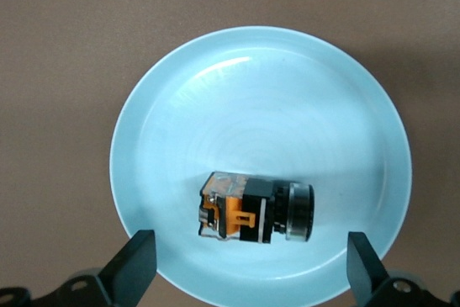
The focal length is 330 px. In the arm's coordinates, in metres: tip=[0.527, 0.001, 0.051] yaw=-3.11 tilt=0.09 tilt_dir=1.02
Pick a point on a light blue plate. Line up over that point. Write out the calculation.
Light blue plate: pixel (273, 102)
Where the gripper would land: (255, 229)
Gap right in the picture ~ 0.010 m
Gap up in the picture ~ 0.070 m
Picture right, in the arm's axes = (cos(yaw), sin(yaw)) = (cos(-3.11), sin(-3.11)) = (-1.000, -0.032)
Picture up, in the arm's axes = (-sin(yaw), cos(yaw)) = (0.032, -1.000)
Move = gap right * picture right + gap up * picture up = 0.010 * (-1.000, -0.032) + 0.070 * (0.032, -1.000) = (-0.008, -0.070) m
Goal = tip + move = (0.527, 0.001) + (-0.008, -0.070) = (0.519, -0.069) m
Distance to move = sqrt((-0.008)**2 + (-0.070)**2) = 0.070 m
Lined up to begin with (within 0.02 m)? 0.070 >= 0.02, so no
